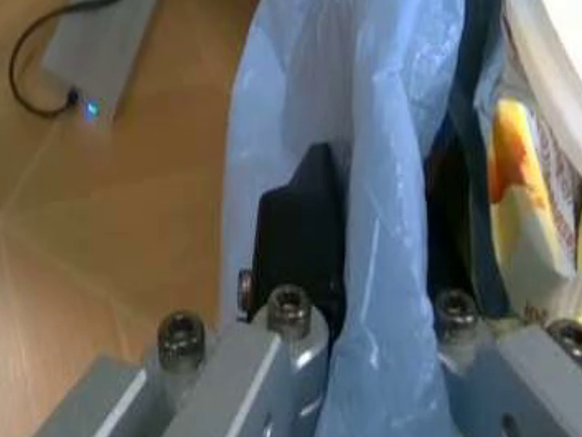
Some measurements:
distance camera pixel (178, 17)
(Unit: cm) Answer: About 108.6 centimeters
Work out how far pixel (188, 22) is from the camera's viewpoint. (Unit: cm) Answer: About 109.4 centimeters
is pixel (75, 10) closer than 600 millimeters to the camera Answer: No
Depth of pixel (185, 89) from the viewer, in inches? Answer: About 41.1 inches
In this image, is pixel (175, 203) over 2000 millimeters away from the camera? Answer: No
